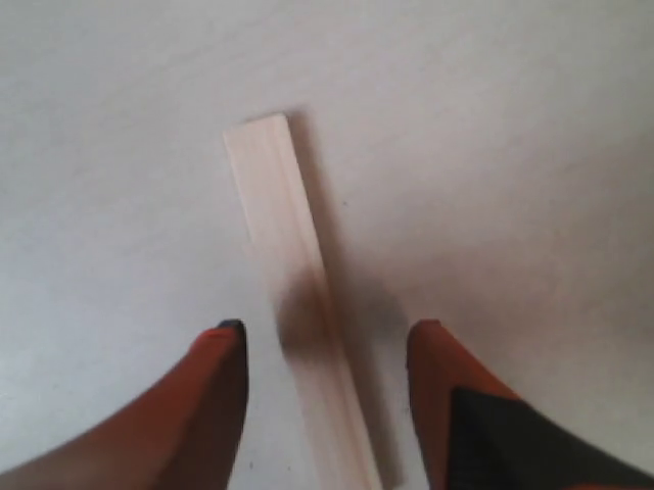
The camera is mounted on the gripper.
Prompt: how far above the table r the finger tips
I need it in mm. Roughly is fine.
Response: 22

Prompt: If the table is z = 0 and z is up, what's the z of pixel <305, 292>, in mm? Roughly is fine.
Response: 0

